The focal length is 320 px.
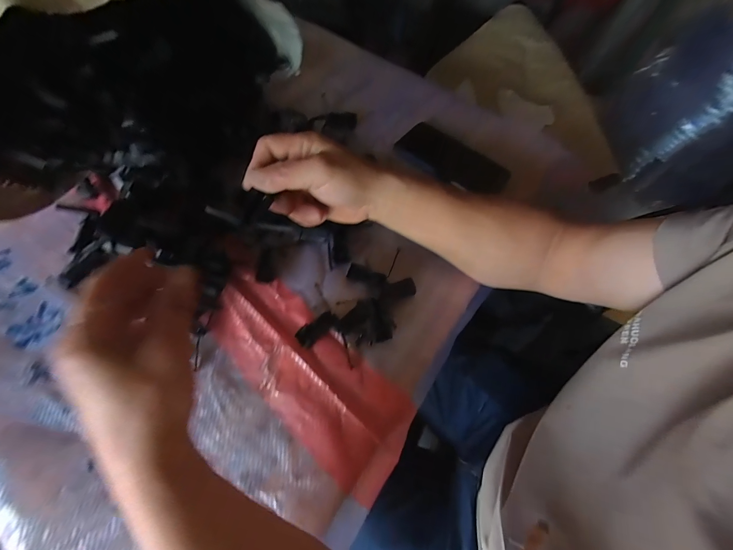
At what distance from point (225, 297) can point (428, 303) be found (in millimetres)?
233

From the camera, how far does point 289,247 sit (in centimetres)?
39.0

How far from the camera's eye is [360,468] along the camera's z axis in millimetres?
299

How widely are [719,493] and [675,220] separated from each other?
19.8 cm

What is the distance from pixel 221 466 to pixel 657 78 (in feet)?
3.249

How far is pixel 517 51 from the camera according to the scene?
0.937 m

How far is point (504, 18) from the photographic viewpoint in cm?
100.1

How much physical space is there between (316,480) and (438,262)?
0.855 feet

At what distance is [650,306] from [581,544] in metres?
0.175

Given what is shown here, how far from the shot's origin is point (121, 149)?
0.329m

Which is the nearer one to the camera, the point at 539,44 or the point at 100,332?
the point at 100,332

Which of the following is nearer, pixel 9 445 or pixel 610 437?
pixel 610 437

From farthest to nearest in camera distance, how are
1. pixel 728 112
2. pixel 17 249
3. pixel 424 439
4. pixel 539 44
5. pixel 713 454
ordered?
pixel 539 44, pixel 728 112, pixel 424 439, pixel 17 249, pixel 713 454

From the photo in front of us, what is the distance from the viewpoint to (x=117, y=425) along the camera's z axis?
0.565 ft

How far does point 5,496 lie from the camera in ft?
0.905

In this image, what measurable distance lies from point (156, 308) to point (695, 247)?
0.372 meters

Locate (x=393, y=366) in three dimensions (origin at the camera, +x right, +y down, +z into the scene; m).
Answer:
(0.028, 0.096, 0.336)

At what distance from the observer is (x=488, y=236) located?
0.331 m

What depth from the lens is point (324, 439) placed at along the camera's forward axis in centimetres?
30.3

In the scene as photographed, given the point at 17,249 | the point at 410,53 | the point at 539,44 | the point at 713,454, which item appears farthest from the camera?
the point at 410,53

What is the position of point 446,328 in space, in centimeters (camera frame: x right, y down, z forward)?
(9.1, 6.1, 36.5)

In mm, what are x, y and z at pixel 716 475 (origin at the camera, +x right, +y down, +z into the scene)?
(171, 98, 156)

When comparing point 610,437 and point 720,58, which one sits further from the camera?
point 720,58
